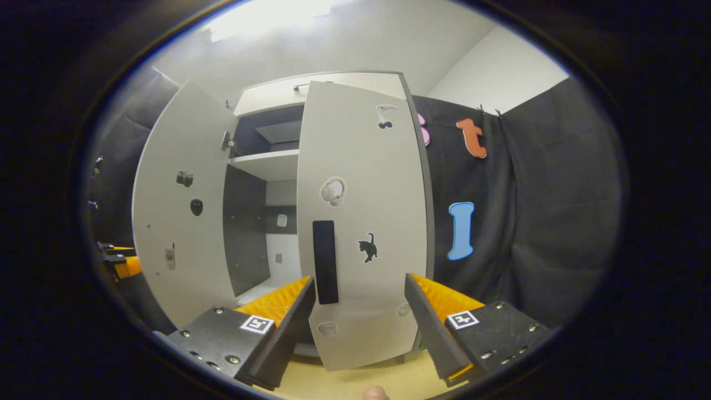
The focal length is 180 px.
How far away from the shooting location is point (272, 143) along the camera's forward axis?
0.61 metres

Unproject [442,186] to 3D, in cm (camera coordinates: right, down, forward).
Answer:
(42.0, -10.0, 78.9)

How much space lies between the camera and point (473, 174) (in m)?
0.79

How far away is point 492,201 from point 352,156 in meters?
0.89

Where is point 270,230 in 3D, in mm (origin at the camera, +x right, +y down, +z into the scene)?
(-313, 109, 589)

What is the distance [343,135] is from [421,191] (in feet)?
0.66

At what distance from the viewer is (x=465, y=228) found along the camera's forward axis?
2.538 ft

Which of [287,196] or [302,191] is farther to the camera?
[287,196]

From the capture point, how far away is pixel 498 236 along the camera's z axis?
0.75 meters

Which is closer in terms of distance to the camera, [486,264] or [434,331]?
[434,331]

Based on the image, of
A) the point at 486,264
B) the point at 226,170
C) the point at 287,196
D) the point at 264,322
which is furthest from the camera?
the point at 486,264

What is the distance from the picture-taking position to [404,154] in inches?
13.54

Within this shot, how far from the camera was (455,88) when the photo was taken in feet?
4.55

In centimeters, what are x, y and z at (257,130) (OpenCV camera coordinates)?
(-33.1, -28.1, 48.0)

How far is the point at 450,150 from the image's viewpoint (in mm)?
802

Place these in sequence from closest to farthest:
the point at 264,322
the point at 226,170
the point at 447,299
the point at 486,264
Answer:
the point at 264,322 < the point at 447,299 < the point at 226,170 < the point at 486,264

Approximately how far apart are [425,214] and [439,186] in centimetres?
52.6

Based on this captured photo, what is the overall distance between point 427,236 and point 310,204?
0.24 meters

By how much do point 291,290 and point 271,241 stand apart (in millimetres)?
544

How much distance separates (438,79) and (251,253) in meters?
2.77

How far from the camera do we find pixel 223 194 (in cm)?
35.5

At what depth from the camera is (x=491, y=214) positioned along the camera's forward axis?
30.13 inches

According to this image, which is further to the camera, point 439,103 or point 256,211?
point 439,103
